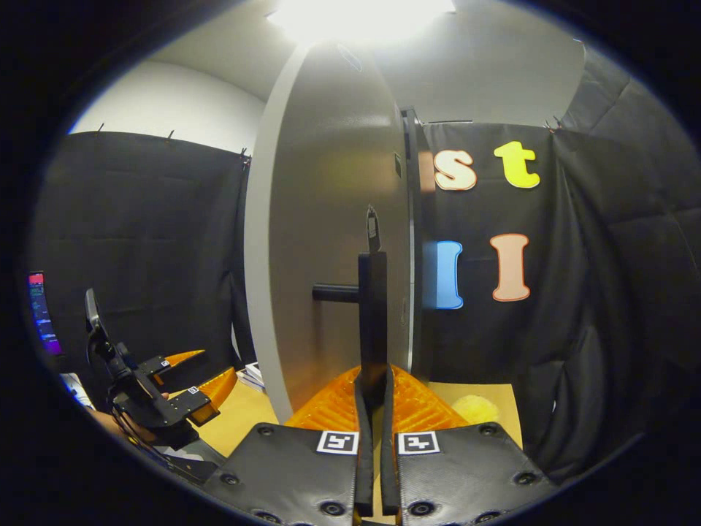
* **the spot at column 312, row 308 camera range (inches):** 4.8
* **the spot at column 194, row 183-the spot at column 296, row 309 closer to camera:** spot at column 296, row 309
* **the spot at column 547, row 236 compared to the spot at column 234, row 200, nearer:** spot at column 547, row 236
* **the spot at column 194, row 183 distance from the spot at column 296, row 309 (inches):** 54.8
